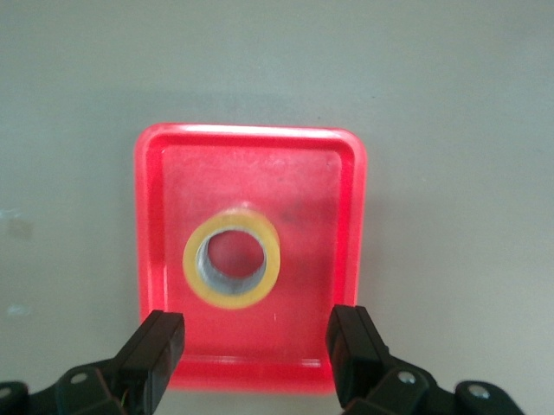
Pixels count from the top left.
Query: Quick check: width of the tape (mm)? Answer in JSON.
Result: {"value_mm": 111}
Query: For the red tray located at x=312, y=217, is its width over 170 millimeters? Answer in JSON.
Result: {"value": true}
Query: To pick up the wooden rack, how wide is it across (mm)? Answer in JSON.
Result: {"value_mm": null}
